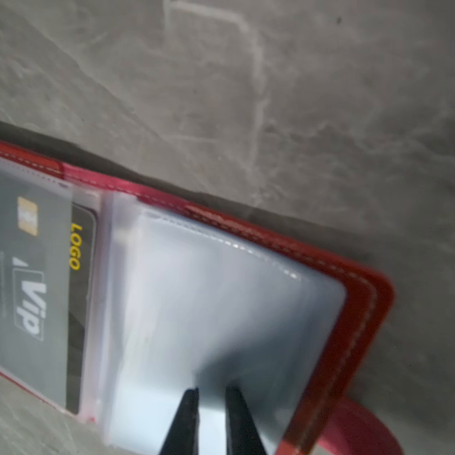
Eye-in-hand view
side shift to align with the black VIP credit card at 34,231: left 5.9 cm
gripper line to the black VIP credit card at 34,231, vertical (wrist cam): up 4.8 cm
lens-to-black VIP credit card at 34,231 distance: 9.6 cm
